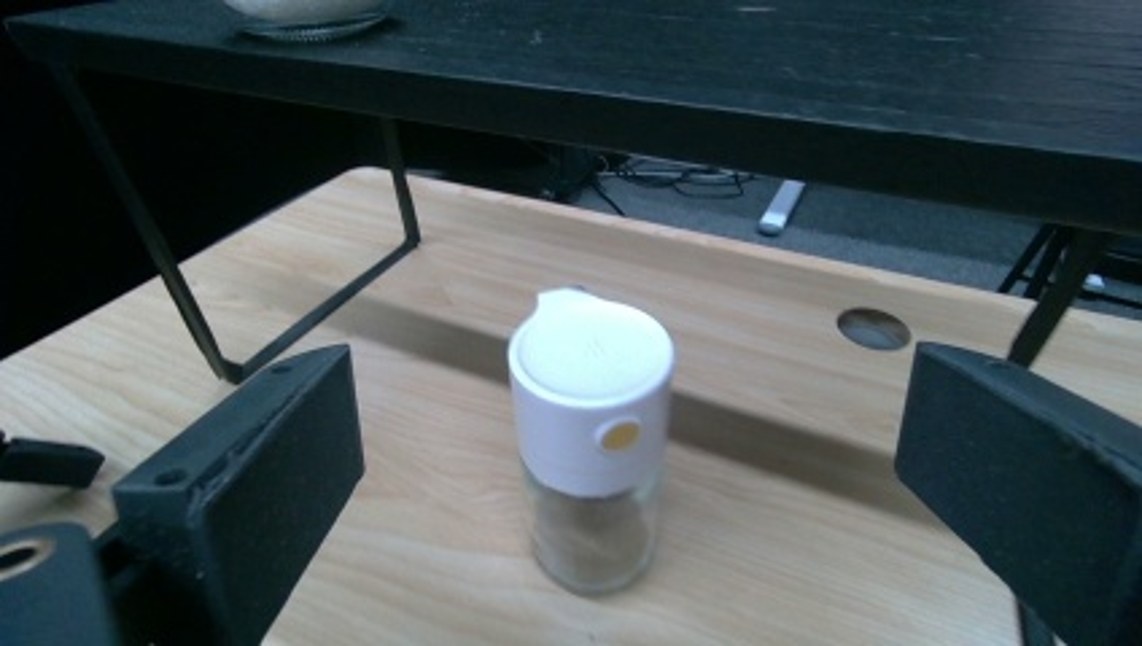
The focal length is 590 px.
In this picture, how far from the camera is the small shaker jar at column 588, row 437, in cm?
The camera is 18.5 cm from the small shaker jar at column 588, row 437.
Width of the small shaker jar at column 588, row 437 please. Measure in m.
My estimate is 0.050 m.
